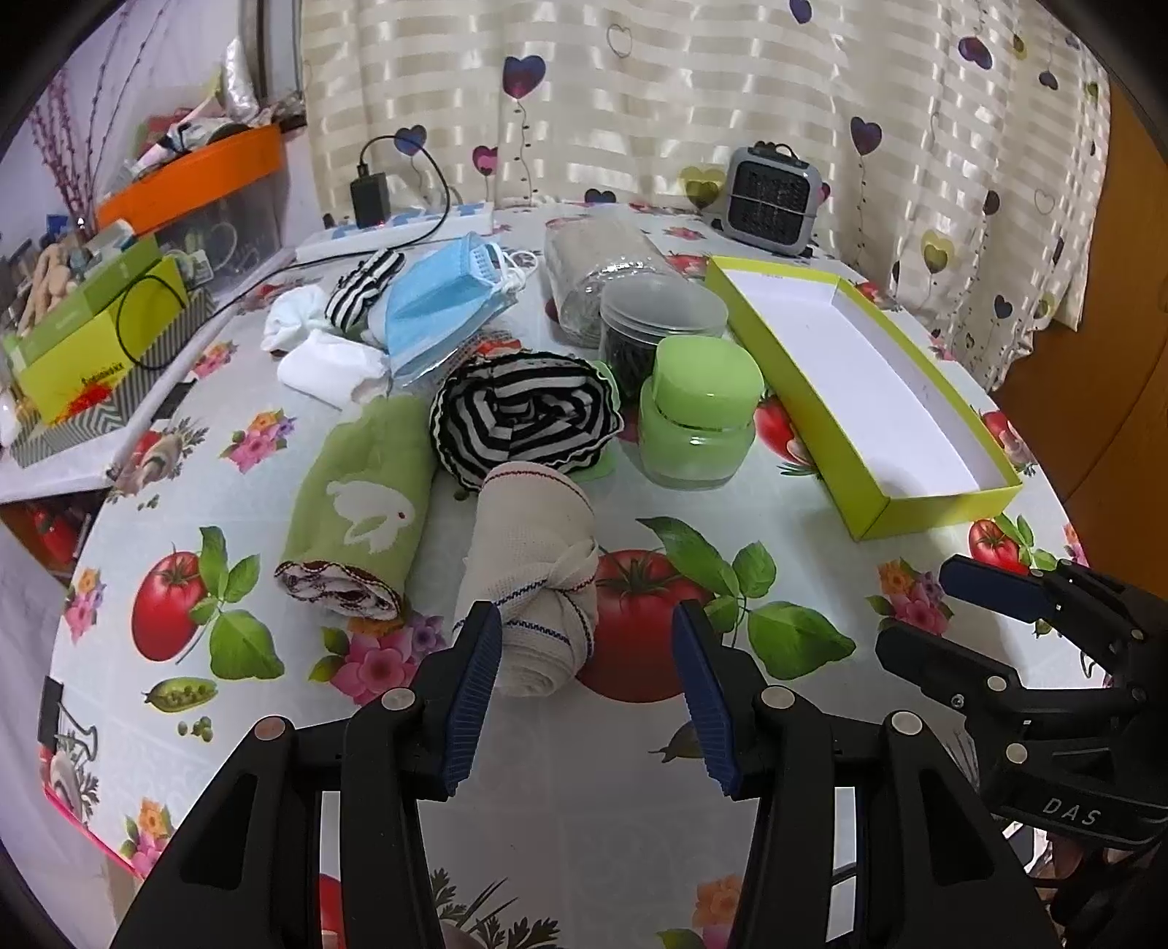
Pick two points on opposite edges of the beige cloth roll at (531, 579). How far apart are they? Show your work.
True span ~ 8.2 cm
Edges: (513, 697), (549, 469)
Apparent span = sqrt((549 - 513)**2 + (697 - 469)**2) = 231 px
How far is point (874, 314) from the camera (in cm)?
31.9
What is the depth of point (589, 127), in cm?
44.9
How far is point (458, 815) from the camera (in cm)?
12.0
